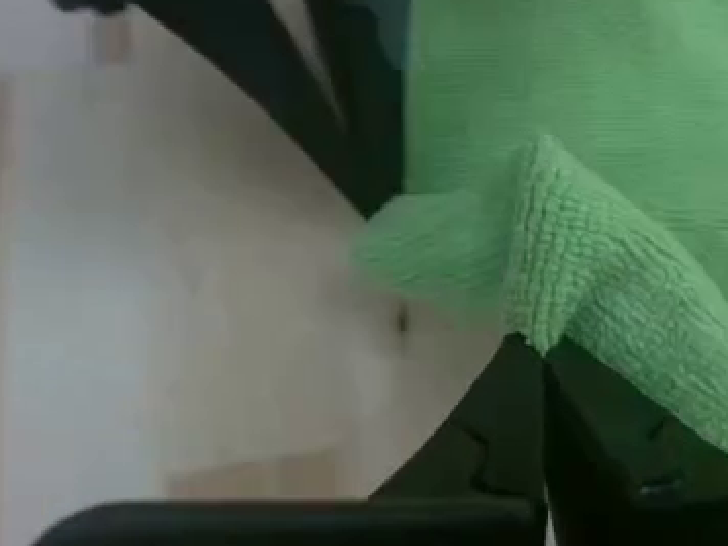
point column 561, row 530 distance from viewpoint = 8.5 cm
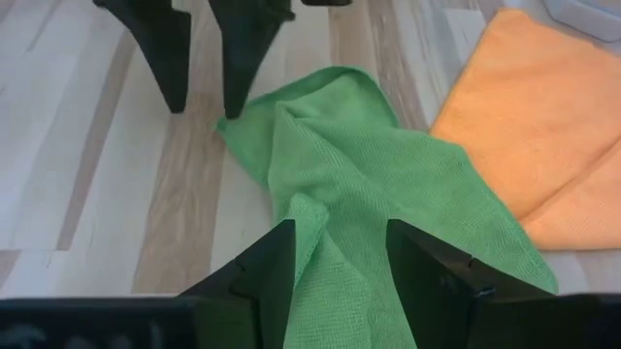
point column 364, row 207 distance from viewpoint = 20.5 cm
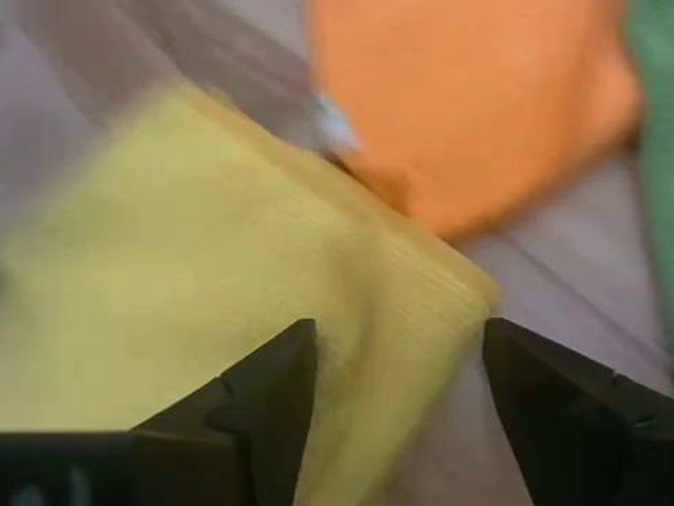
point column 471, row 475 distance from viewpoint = 10.9 cm
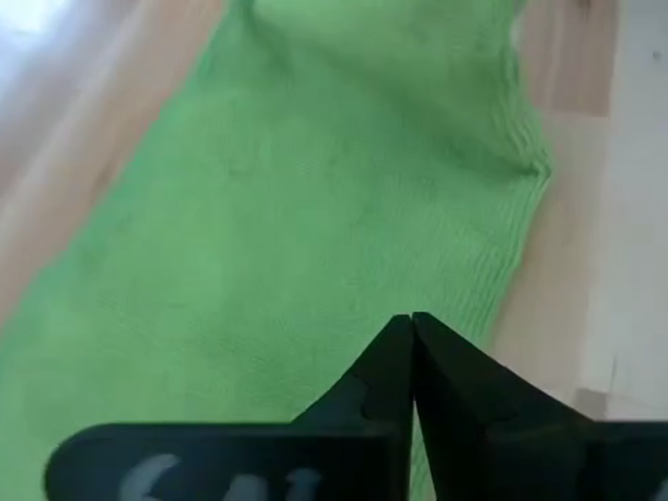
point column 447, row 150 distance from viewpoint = 16.0 cm
